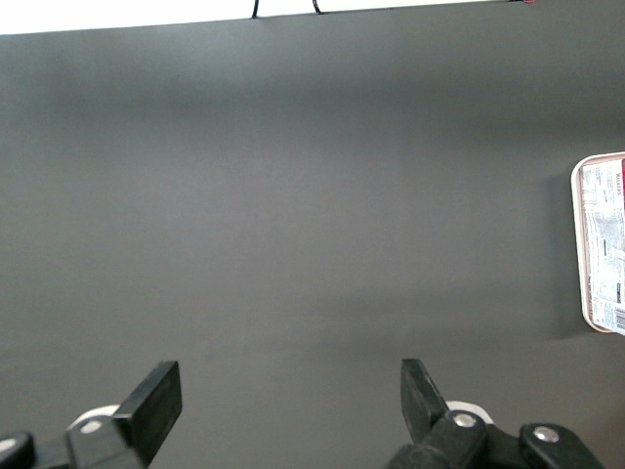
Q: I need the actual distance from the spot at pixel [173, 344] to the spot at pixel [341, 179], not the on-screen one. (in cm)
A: Going straight from the spot at pixel [173, 344] to the spot at pixel [341, 179] covers 36.4 centimetres.
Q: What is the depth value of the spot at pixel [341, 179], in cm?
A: Relative to the camera, the spot at pixel [341, 179] sits at a depth of 57.0 centimetres.
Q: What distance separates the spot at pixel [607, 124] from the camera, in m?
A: From where the picture was taken, the spot at pixel [607, 124] is about 0.561 metres away.
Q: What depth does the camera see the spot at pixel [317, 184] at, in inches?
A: In camera coordinates, the spot at pixel [317, 184] has a depth of 22.5 inches.
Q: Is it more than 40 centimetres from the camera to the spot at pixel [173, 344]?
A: Yes
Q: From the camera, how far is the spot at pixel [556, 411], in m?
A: From the lens, the spot at pixel [556, 411] is about 0.593 metres away.
